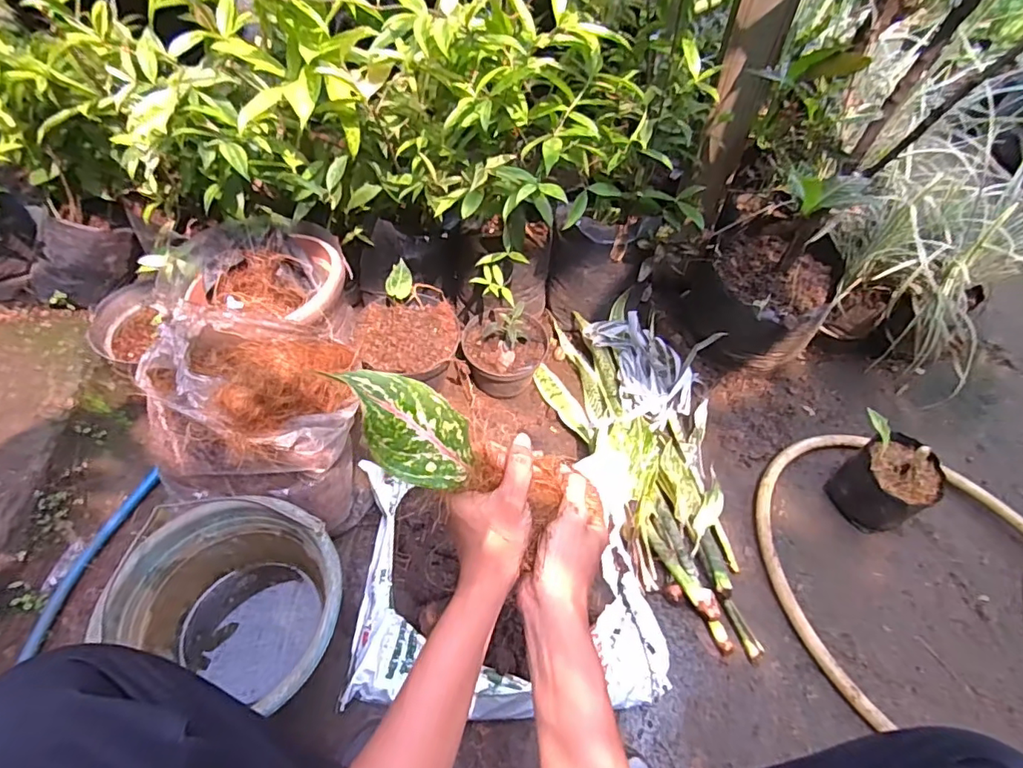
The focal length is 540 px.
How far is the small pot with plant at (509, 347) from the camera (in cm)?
93.5
